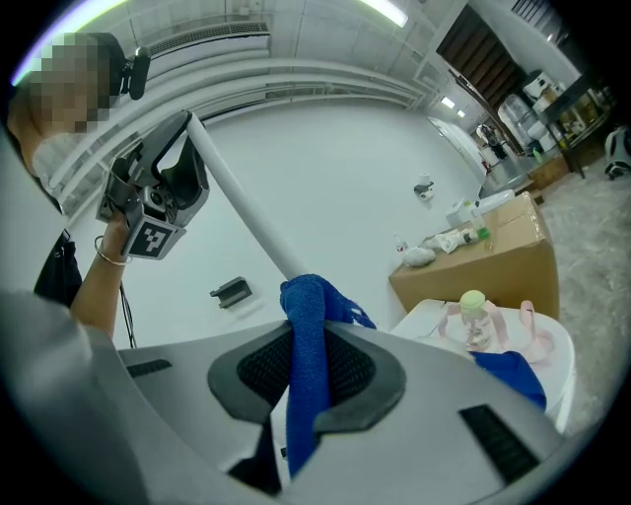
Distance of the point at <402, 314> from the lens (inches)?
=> Somewhere near 33.4 inches.
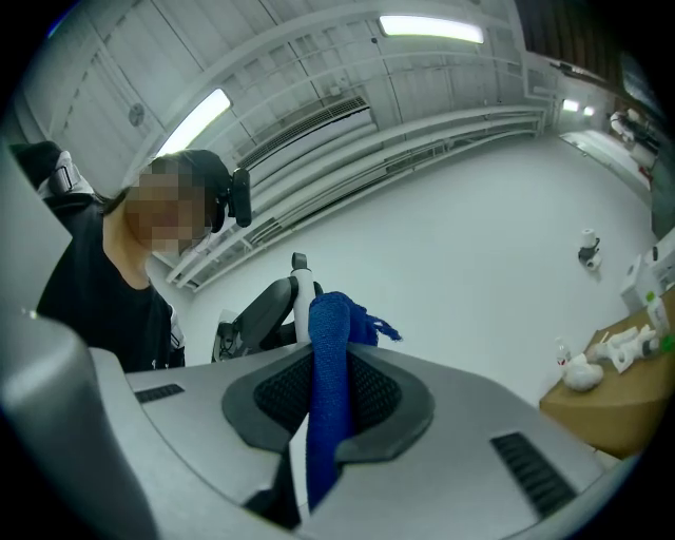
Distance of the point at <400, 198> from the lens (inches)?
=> Somewhere near 51.8 inches.
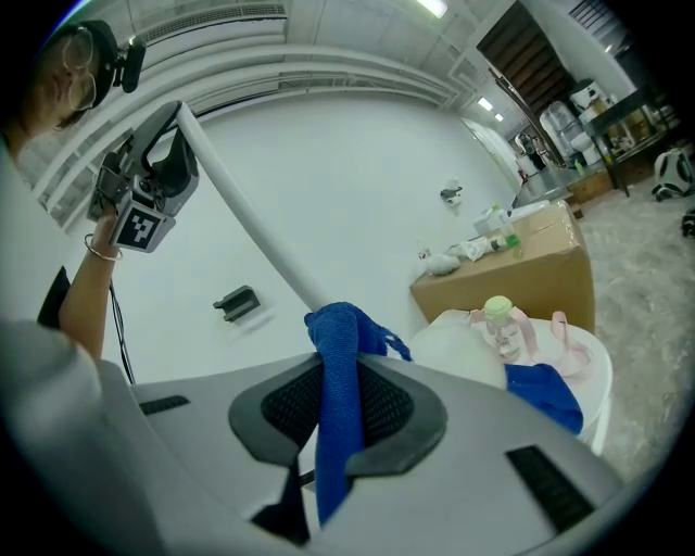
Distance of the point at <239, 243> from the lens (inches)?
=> Somewhere near 29.5 inches.
